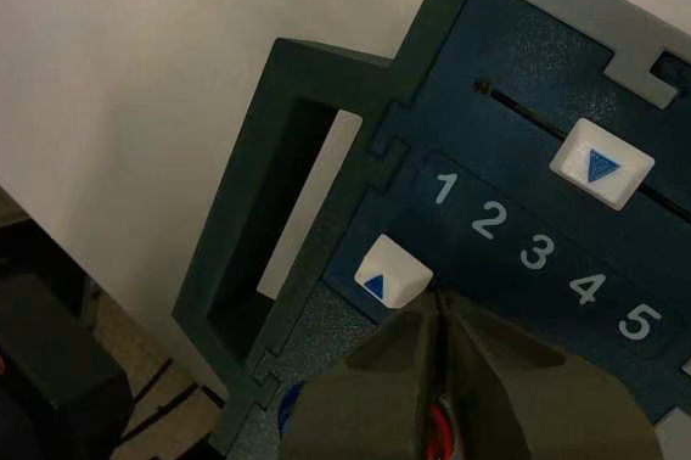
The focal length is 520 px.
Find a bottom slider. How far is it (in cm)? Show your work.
Position in the image: (394, 271)
Endpoints: (375, 297), (410, 253)
Size in pixels = √((410 - 375)² + (297 - 253)²) = 56 px
True size ≈ 1.6 cm
Distance = focal length · true size / size in pixels = 520 · 1.6 / 56 = 14.9 cm
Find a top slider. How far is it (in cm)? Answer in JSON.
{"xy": [601, 164], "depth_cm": 10.8}
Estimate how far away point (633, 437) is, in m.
0.071
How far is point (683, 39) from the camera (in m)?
0.111
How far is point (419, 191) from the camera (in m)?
0.144
